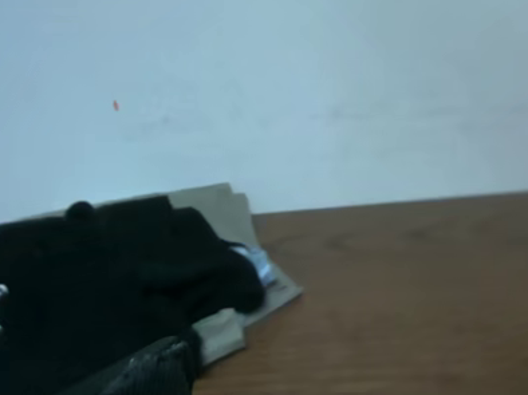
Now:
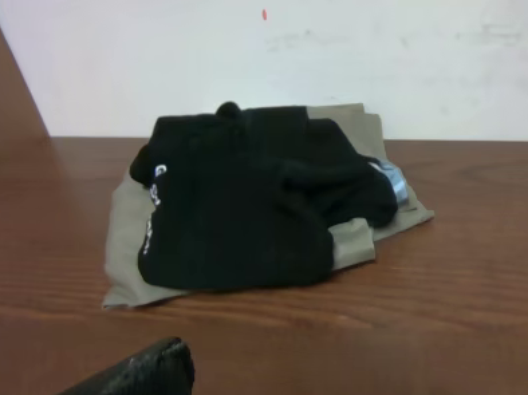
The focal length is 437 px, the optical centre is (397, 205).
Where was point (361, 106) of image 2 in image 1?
[227, 186]
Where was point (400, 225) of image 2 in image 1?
[270, 306]
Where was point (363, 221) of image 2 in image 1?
[231, 311]
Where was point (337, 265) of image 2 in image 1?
[206, 360]
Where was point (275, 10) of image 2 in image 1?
[127, 100]
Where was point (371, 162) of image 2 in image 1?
[237, 247]
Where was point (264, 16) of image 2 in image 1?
[116, 107]
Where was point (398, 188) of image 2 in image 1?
[264, 272]
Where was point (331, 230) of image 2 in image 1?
[197, 326]
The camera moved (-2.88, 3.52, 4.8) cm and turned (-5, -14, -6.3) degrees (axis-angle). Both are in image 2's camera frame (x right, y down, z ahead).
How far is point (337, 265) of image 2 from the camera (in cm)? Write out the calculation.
Same point in image 1: (206, 360)
Lens distortion: small
Without the rotation = (206, 360) rotated by (5, 14, 6.3) degrees = (314, 295)
Parallax in y = 295 − 265 = 30 px
Pixels from centre = 295 − 205 = 90 px
Depth = (focal length × move down − pixels from centre × move ahead) / parallax = (437 × 3.52 − 90 × 4.8) / 30 = (1538.24 − 432) / 30 = 1106.24 / 30 = 36.9 cm
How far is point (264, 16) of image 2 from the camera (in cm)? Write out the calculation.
Same point in image 1: (116, 107)
Lens distortion: small
Without the rotation = (116, 107) rotated by (5, 14, 6.3) degrees = (257, 57)
Parallax in y = 57 − 16 = 41 px
Pixels from centre = 57 − 205 = -148 px
Depth = (focal length × move down − pixels from centre × move ahead) / parallax = (437 × 3.52 − (-148) × 4.8) / 41 = (1538.24 − (-710.4)) / 41 = 2248.64 / 41 = 54.8 cm
